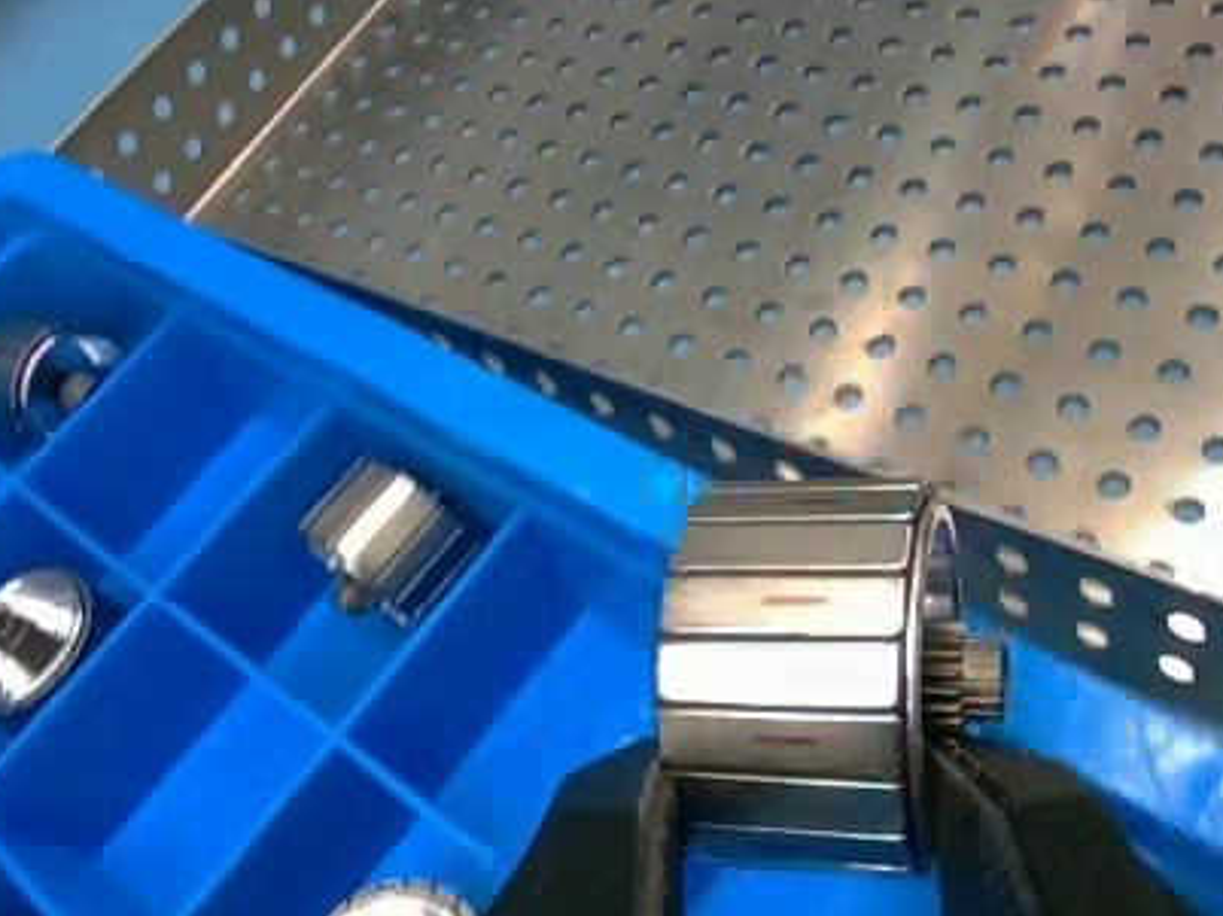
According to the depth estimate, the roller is 94 mm from the camera.
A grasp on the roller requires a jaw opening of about 30 mm.
